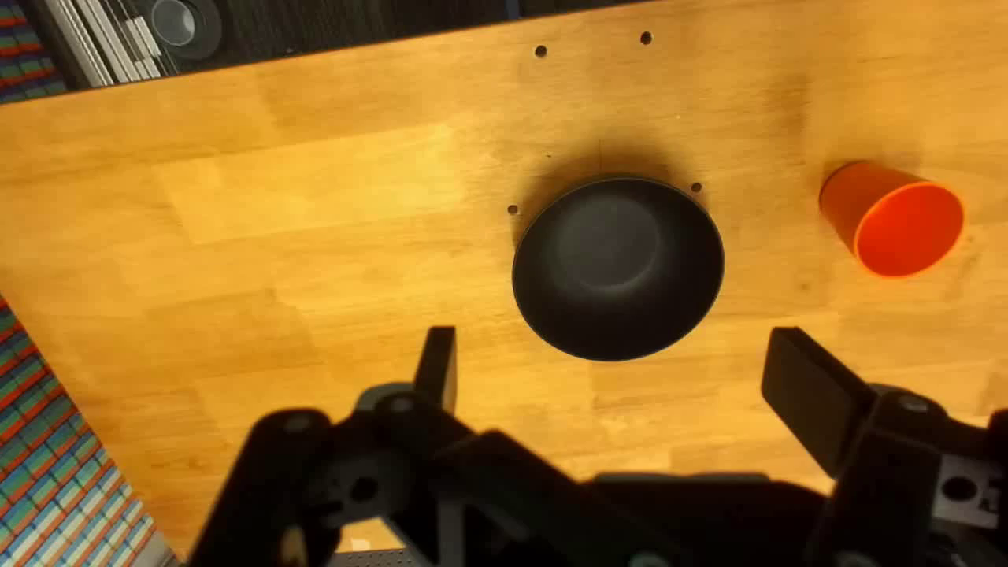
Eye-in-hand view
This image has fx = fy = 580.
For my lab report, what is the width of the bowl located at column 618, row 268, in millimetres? 172
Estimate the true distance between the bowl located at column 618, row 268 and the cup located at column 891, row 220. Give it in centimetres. 22.8
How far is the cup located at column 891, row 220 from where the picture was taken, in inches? 19.1
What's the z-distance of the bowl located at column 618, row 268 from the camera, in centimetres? 54.1
